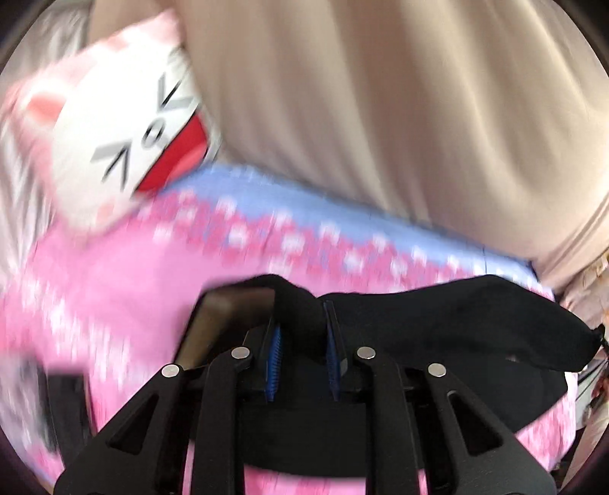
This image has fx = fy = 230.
**Question:** What's the z-distance of the pink blanket at (114, 274) from the camera? Answer in a sentence.
**Answer:** The photo places the pink blanket at (114, 274) at a depth of 0.249m.

**Question:** What's the z-distance of the black pants at (438, 324) from the camera? Answer in a sentence.
**Answer:** The photo places the black pants at (438, 324) at a depth of 0.212m.

**Question:** What's the z-distance of pixel (452, 218) from the camera? Tell me briefly.
**Answer:** The photo places pixel (452, 218) at a depth of 0.438m.

**Question:** What's the z-distance of pixel (152, 333) from the camera? Tell me briefly.
**Answer:** The photo places pixel (152, 333) at a depth of 0.217m.

**Question:** What's the z-distance of pixel (182, 118) from the camera? Tell me briefly.
**Answer:** The photo places pixel (182, 118) at a depth of 0.336m.

**Question:** What's the z-distance of pixel (431, 118) from the camera? Tell me briefly.
**Answer:** The photo places pixel (431, 118) at a depth of 0.278m.

